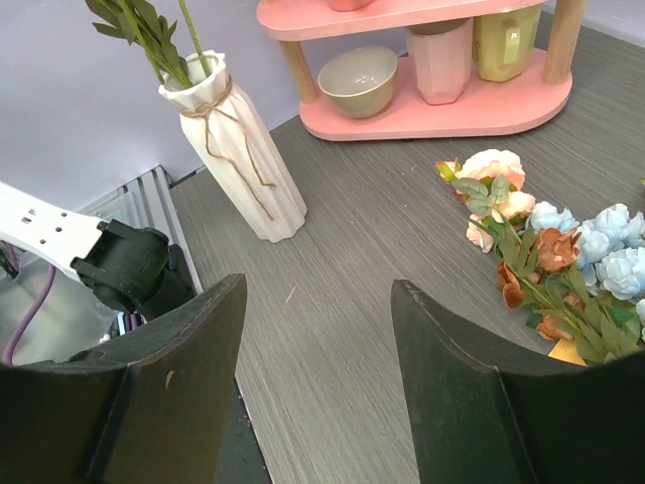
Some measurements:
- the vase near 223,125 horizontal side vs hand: Left.
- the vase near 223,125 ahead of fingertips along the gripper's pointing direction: 25 centimetres.
